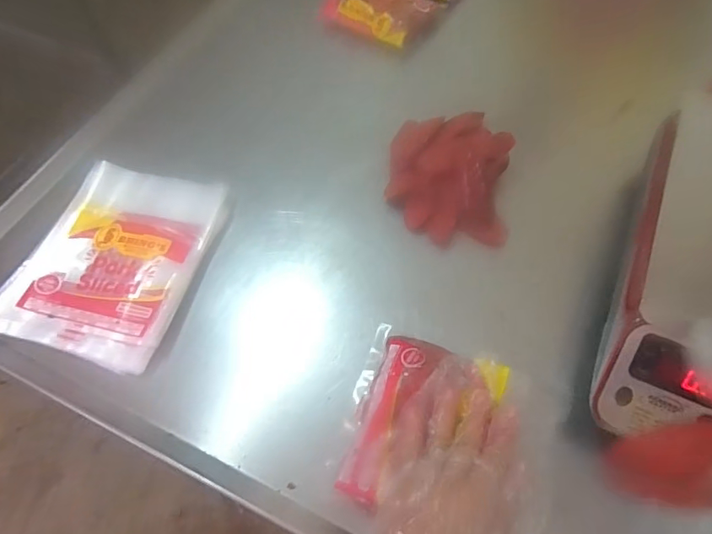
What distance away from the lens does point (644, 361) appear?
1.101ft

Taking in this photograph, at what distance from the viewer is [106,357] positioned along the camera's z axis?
1.489 ft

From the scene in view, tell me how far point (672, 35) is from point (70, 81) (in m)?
2.243

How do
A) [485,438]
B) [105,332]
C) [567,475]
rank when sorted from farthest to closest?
[105,332], [567,475], [485,438]

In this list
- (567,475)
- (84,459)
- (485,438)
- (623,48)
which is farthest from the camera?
(84,459)

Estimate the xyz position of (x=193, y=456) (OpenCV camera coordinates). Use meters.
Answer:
(-0.131, 0.155, 0.415)

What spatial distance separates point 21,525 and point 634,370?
144.6cm

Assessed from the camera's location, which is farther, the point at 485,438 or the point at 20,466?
the point at 20,466

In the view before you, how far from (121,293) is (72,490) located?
1034mm

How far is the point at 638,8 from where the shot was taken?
0.946m

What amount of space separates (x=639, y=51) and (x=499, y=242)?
2.753ft

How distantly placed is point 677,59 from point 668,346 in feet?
3.154

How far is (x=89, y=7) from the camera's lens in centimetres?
209.7

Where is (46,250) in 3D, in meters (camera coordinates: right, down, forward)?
(-0.309, -0.017, 0.515)

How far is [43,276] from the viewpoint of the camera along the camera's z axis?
0.497m

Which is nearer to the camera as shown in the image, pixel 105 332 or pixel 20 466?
pixel 105 332

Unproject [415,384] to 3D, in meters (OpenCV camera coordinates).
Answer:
(0.050, 0.095, 0.392)

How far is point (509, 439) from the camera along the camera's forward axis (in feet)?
1.098

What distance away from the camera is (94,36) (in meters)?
2.140

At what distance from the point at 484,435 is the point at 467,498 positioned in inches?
2.14

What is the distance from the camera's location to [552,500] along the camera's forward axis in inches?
14.66

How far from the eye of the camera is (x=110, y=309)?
47.9 centimetres

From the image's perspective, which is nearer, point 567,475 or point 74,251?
point 567,475
